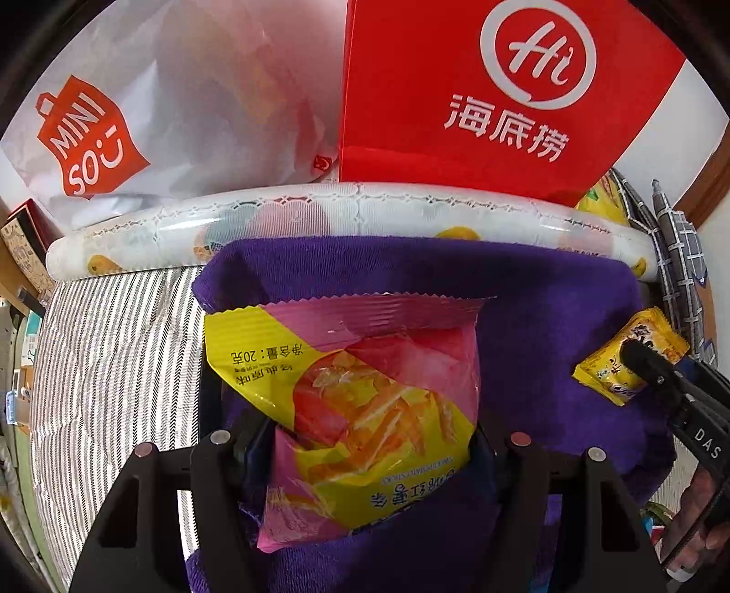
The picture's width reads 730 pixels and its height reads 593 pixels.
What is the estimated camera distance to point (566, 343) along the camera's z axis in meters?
0.171

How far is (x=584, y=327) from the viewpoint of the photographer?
0.178 metres

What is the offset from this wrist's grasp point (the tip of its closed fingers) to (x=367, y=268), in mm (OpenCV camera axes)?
(-2, -59, 27)

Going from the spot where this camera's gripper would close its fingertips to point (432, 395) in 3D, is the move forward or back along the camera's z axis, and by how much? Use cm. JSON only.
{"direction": "back", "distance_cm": 5.4}

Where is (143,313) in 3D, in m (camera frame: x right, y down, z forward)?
(-0.160, 0.002, 0.149)

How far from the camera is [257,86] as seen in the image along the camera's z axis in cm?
11.8

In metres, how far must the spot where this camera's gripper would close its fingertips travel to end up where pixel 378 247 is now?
0.072

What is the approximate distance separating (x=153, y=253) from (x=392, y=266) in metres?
0.153

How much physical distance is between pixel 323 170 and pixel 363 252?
4.66 inches

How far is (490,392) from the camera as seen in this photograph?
15.1 centimetres

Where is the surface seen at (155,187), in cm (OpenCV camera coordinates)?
(-13.4, -7.7, 12.4)

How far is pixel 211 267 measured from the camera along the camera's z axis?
12.7cm

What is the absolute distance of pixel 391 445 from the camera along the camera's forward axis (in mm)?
71

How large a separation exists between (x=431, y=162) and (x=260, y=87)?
0.419ft

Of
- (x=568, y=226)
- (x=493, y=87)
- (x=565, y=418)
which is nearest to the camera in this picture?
(x=493, y=87)

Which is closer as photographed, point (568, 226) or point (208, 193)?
point (208, 193)

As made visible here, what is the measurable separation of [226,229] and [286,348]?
98mm

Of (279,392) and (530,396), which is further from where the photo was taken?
(530,396)

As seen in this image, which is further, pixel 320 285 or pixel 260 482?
pixel 320 285

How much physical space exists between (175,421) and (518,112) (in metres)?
0.287

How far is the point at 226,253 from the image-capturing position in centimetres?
13.2

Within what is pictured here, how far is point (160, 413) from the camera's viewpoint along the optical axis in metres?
0.125

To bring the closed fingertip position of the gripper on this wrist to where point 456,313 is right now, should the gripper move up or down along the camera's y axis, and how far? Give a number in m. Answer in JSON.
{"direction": "up", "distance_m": 0.034}

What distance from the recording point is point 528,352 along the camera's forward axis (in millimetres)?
165

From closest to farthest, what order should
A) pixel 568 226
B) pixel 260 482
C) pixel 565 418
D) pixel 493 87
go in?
pixel 260 482, pixel 493 87, pixel 565 418, pixel 568 226

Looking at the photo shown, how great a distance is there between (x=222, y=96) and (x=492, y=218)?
0.579 feet

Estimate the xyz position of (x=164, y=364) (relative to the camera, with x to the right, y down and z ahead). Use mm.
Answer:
(-129, 34, 139)
